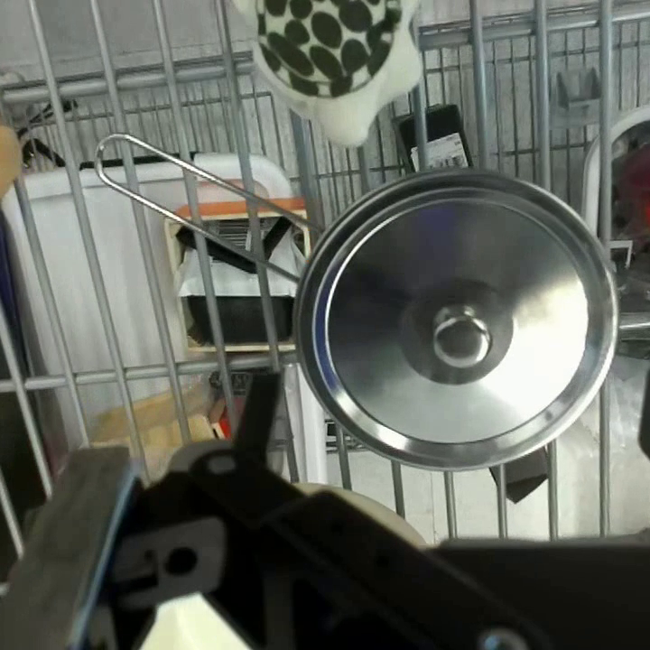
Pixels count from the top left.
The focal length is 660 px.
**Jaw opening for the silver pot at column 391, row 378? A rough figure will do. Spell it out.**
Ten centimetres.

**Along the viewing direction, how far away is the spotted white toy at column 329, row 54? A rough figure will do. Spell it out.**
Nineteen centimetres.

